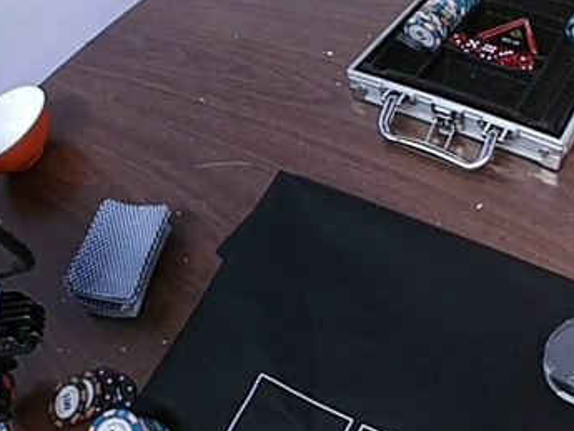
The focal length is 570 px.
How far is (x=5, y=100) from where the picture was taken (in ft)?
1.977

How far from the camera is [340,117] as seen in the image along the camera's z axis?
1.688 feet

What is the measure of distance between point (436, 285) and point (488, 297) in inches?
1.45

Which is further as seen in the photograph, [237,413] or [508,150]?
[508,150]

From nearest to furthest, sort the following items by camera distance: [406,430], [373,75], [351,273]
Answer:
[406,430]
[351,273]
[373,75]

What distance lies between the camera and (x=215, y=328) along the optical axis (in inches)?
15.53

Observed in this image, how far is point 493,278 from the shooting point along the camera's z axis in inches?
14.70

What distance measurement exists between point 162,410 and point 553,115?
378 mm

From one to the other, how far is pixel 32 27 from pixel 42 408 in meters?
0.562

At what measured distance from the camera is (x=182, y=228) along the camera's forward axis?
1.559 feet

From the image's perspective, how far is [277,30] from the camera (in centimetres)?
63.4

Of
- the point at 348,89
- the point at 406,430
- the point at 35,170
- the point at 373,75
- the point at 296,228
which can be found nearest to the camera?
the point at 406,430

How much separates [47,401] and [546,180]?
1.414 ft

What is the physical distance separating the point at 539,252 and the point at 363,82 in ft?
0.712

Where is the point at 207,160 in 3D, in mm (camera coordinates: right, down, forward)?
(-74, -51, 521)

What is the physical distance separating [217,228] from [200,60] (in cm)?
25.5

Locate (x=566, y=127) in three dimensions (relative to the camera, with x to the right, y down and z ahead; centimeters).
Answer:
(22.0, -7.3, 40.8)

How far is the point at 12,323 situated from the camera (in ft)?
0.984

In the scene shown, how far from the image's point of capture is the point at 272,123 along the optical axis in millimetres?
531

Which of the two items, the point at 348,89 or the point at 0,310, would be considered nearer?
the point at 0,310

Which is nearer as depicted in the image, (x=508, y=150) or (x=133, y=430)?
(x=133, y=430)

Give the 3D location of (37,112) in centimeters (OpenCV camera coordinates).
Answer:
(-27.3, -11.7, 57.6)

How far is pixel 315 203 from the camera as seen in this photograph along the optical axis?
0.436m
